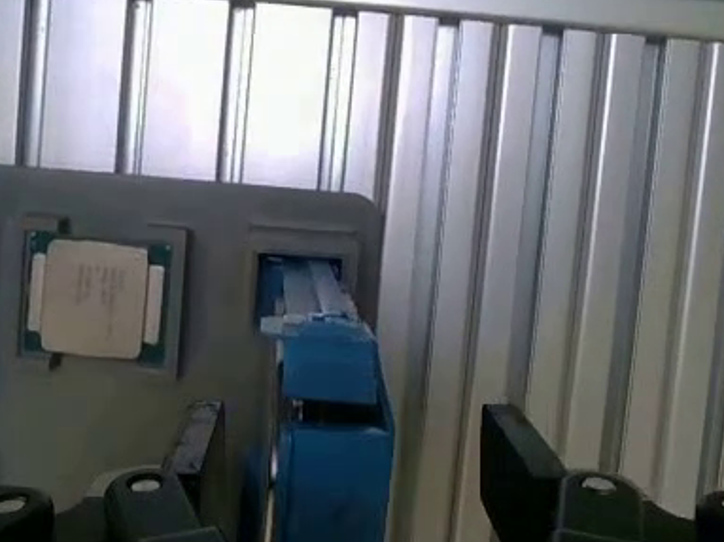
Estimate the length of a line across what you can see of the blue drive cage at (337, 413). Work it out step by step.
Actual span ≈ 2.1 cm
Edge pixels: (277, 416), (390, 411)
Span in pixels = √((390 - 277)² + (416 - 411)²) = 113 px
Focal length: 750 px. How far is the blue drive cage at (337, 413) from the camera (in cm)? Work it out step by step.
Distance = focal length · actual span / span in pixels = 750 · 2.1 / 113 = 13.9 cm
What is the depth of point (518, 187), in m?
0.29
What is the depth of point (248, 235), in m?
0.28
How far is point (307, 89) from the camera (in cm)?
28.5
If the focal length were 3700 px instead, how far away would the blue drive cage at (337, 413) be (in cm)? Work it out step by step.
Distance = focal length · actual span / span in pixels = 3700 · 2.1 / 113 = 68.8 cm
